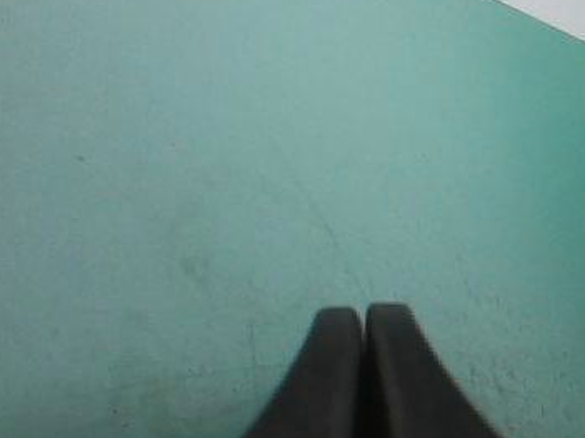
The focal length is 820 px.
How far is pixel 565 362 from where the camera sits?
20.35 inches

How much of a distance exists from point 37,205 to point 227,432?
12.5 cm

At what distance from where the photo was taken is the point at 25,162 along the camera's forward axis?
359mm

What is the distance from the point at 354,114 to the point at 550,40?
268 millimetres

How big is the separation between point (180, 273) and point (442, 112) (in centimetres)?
24.2

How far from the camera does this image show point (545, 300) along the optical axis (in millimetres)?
530

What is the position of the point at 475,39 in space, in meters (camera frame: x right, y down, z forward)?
(0.138, -0.135, 0.604)

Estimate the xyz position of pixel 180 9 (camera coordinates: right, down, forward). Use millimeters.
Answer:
(-60, -114, 444)

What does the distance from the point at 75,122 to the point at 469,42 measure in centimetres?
32.8

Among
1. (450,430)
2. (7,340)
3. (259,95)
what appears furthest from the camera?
(259,95)

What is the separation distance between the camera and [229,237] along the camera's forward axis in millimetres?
404

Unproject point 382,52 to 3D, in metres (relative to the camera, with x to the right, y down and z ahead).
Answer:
(0.059, -0.110, 0.531)

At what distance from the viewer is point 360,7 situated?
538 millimetres

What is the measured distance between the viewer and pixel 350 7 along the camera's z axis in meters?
0.53

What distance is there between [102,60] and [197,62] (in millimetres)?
54

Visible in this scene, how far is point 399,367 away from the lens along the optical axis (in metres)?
0.10

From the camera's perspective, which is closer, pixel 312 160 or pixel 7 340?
pixel 7 340

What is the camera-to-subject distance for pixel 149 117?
40.5 cm

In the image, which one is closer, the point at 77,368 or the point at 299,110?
the point at 77,368

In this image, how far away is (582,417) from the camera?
504mm

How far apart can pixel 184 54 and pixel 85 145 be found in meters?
0.08

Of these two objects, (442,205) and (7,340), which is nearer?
(7,340)

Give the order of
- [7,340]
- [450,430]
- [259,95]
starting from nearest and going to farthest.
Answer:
[450,430] < [7,340] < [259,95]
